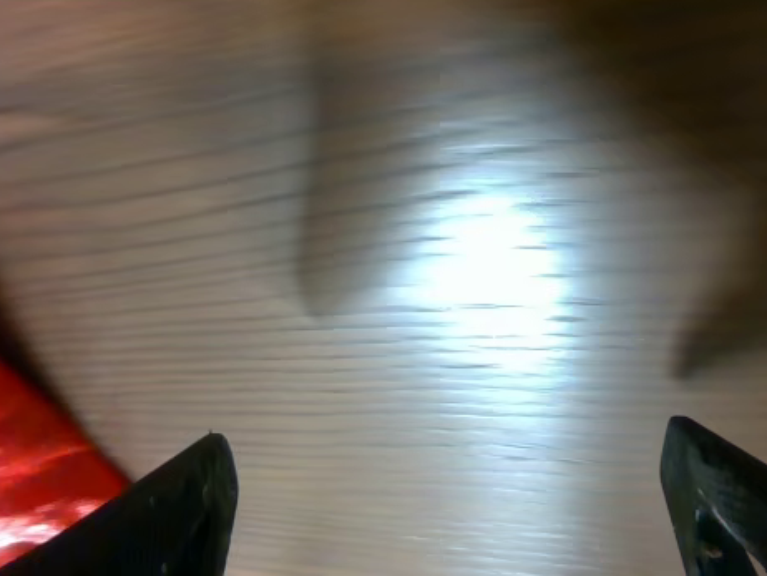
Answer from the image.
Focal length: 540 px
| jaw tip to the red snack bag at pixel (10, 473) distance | 121 millimetres |
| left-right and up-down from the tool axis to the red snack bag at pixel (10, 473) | left: 111 millimetres; down: 35 millimetres |
